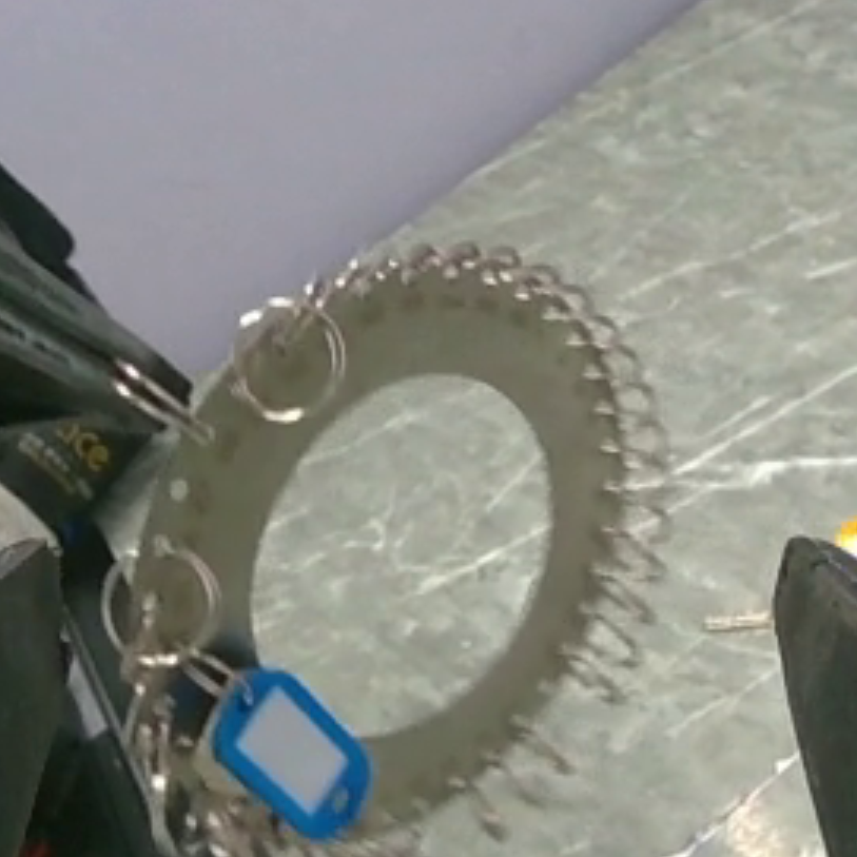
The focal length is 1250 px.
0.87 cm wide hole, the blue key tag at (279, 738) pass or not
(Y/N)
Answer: N.
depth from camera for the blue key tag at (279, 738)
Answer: Around 24.1 cm.
